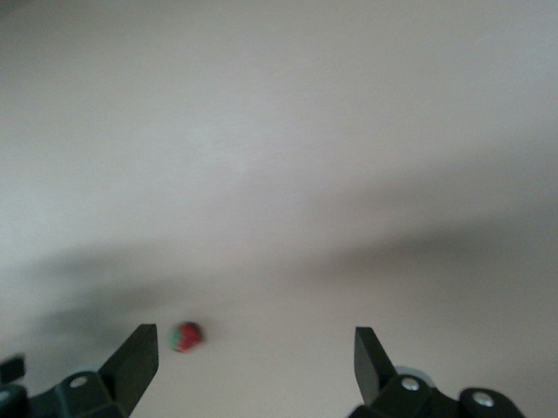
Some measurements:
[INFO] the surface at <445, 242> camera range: 34.3 centimetres
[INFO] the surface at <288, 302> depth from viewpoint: 38.0 centimetres
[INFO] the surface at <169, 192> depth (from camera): 38.1 centimetres
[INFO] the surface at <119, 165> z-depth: 38.5 centimetres
